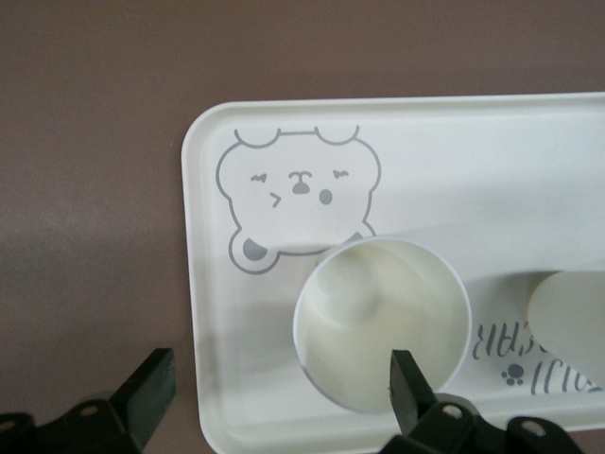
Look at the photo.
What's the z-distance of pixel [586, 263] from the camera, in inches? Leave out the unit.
9.8
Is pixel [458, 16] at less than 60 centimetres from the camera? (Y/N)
Y
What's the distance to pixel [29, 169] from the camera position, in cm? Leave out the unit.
22.1
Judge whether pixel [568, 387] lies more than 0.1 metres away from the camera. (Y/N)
Y
